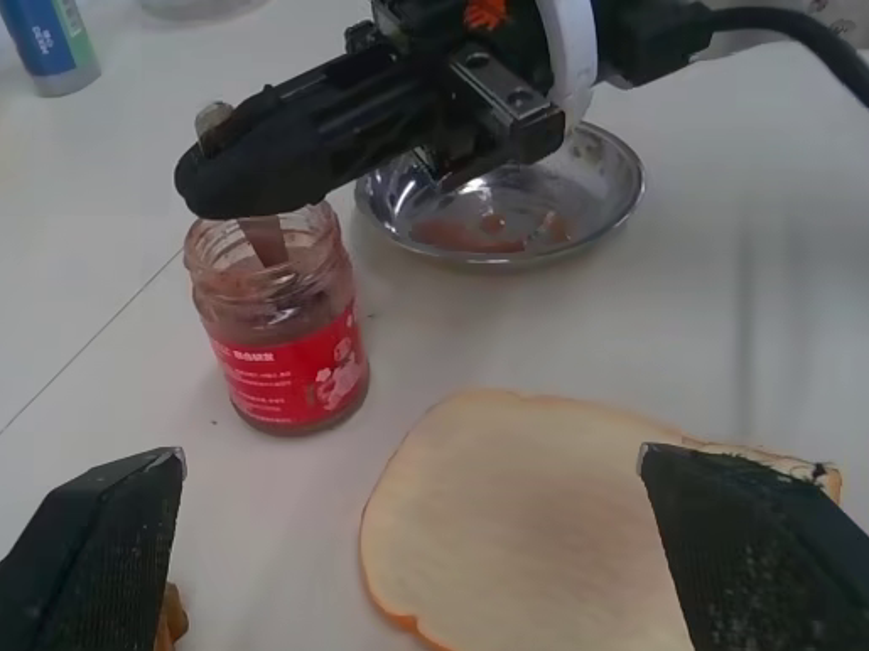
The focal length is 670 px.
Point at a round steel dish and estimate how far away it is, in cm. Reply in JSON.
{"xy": [520, 215], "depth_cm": 33.8}
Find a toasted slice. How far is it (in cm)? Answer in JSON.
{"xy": [513, 552], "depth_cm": 20.4}
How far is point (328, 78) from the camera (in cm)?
19.6
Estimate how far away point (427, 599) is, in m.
0.198
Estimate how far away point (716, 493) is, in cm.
8.0
